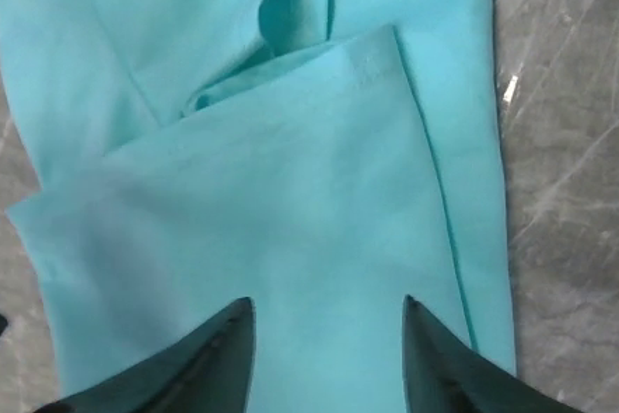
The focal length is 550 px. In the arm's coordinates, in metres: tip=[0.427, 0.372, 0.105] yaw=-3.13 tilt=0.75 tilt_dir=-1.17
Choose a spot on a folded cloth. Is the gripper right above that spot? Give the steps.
Folded cloth: at (237, 93)
Spot straight below the gripper: (399, 254)
Offset right in the picture ~ -0.062 m
Offset up in the picture ~ 0.064 m
Picture right, in the arm's axes = (cos(yaw), sin(yaw)) = (cos(-3.13), sin(-3.13)) = (-1.000, -0.012)
Picture up, in the arm's axes = (-sin(yaw), cos(yaw)) = (0.012, -1.000)
Move = offset right * picture right + offset up * picture up = -0.062 * (-1.000, -0.012) + 0.064 * (0.012, -1.000) = (0.063, -0.063) m
Goal = tip + move = (0.427, 0.372) + (0.063, -0.063) = (0.490, 0.309) m
Length of the move = sqrt(0.063**2 + (-0.063)**2) = 0.089 m
Lined up (within 0.02 m)? 0.089 >= 0.02, so no
